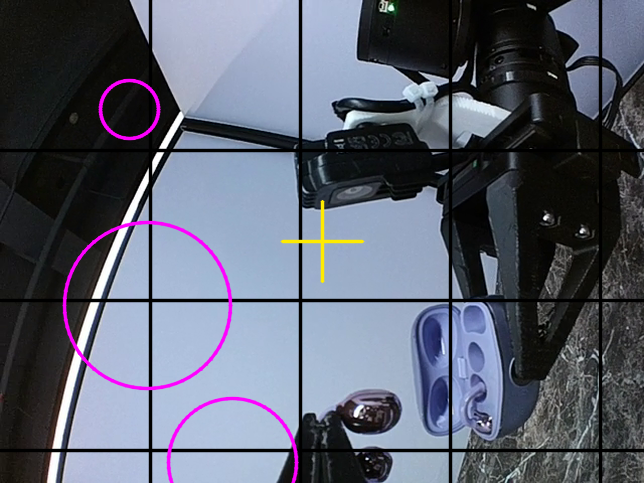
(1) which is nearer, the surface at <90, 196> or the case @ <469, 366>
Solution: Looking at the surface at <90, 196> and the case @ <469, 366>, the camera sits closer to the case @ <469, 366>.
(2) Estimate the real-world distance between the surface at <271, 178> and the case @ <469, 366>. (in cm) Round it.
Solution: The real-world distance between the surface at <271, 178> and the case @ <469, 366> is approximately 82 cm.
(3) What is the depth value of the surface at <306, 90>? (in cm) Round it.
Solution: Along the camera's viewing axis, the surface at <306, 90> is 74 cm out.
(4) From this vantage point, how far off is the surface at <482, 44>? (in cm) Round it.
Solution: From where the picture was taken, the surface at <482, 44> is about 15 cm away.
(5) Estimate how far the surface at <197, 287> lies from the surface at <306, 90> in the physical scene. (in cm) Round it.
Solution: The segment joining the surface at <306, 90> and the surface at <197, 287> has a length of 53 cm.
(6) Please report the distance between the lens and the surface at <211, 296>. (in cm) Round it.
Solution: The surface at <211, 296> is at a depth of 79 cm.
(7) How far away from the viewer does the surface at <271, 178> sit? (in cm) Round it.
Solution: The depth of the surface at <271, 178> is 90 cm.
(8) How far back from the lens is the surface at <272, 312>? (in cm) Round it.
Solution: The estimated depth of the surface at <272, 312> from the camera is 78 cm.
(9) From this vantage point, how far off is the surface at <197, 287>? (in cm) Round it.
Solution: The image puts the surface at <197, 287> at a depth of 80 cm.
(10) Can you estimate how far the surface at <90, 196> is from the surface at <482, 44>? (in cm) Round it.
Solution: A string stretched from the surface at <482, 44> to the surface at <90, 196> would measure 286 cm.
